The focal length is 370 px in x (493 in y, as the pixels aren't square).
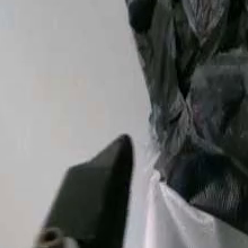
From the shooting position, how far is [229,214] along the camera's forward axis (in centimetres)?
11.9

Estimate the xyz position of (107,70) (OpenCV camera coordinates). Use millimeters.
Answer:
(-8, -22, 212)

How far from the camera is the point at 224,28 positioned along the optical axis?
0.128 meters

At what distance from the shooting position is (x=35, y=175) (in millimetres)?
268

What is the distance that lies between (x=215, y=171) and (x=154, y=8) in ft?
0.210

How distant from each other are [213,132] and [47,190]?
0.165 m

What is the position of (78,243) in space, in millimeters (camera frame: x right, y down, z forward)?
(-11, 22, 89)

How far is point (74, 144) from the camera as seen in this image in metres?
0.238

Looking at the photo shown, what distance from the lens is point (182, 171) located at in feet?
0.437

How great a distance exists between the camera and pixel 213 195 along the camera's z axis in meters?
0.123

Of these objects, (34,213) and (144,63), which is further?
(34,213)

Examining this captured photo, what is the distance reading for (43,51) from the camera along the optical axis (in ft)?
0.803

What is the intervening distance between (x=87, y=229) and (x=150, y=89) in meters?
0.076

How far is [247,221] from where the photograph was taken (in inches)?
4.57

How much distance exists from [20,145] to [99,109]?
82 mm

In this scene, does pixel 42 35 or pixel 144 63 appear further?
pixel 42 35

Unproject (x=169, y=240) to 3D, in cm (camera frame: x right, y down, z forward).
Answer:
(1.9, 3.6, 14.7)

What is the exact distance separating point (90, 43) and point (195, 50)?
0.092m

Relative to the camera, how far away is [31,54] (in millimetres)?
253
